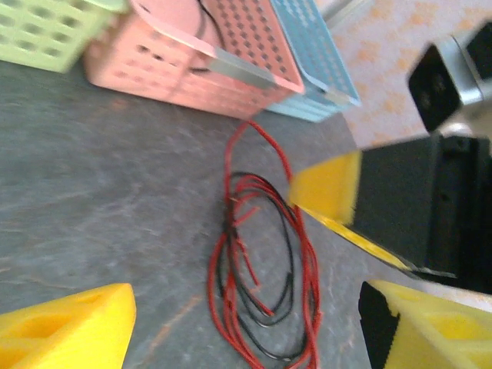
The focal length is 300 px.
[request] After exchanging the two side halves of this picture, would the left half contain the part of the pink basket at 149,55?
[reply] no
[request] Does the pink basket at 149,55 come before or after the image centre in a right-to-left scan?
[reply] after
